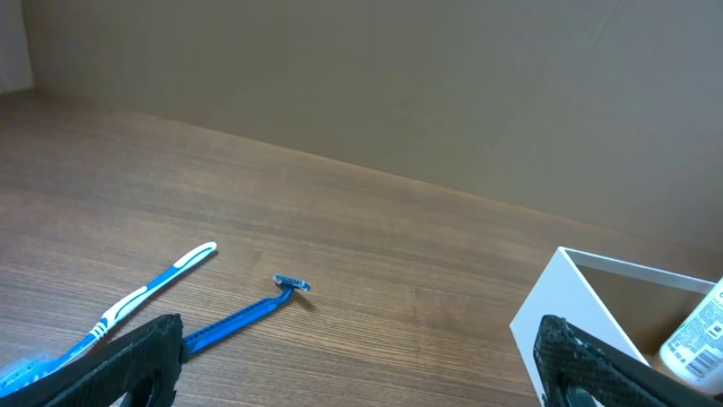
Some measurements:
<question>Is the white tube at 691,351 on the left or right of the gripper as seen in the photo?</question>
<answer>right</answer>
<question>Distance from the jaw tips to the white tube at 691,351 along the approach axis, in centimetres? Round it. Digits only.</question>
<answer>16</answer>
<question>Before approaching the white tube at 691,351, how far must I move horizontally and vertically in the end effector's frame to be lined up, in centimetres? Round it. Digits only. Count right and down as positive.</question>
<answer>29, 18</answer>
